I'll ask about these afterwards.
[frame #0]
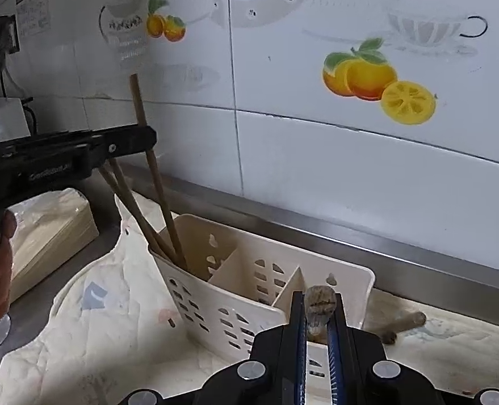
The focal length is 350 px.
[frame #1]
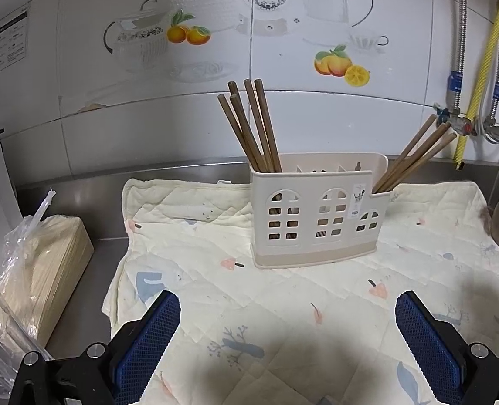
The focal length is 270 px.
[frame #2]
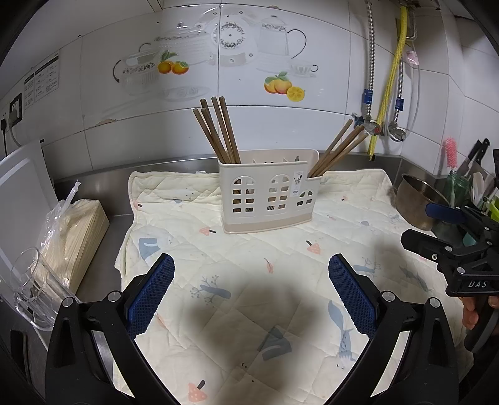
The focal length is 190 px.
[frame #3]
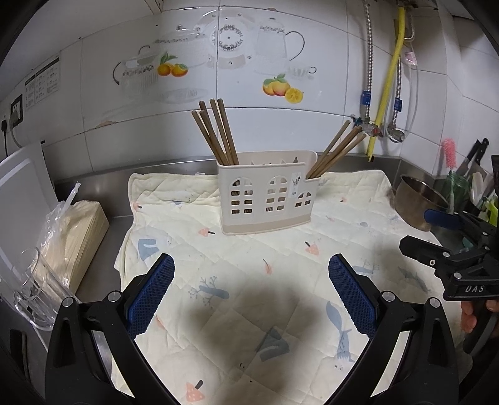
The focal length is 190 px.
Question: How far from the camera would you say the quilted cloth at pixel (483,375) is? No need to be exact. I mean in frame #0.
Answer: Roughly 273mm

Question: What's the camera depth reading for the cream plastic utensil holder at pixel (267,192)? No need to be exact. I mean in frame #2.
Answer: Roughly 330mm

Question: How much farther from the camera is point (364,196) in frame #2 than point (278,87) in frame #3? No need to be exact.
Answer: 122mm

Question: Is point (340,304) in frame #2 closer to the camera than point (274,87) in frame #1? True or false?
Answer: True

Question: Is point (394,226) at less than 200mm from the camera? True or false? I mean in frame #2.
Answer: False

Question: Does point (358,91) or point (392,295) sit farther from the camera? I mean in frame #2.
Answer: Point (358,91)

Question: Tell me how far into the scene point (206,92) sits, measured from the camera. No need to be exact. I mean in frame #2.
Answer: Roughly 345mm

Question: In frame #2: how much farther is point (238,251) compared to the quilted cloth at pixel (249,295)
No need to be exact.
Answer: Roughly 73mm

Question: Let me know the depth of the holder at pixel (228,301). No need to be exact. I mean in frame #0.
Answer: Roughly 266mm

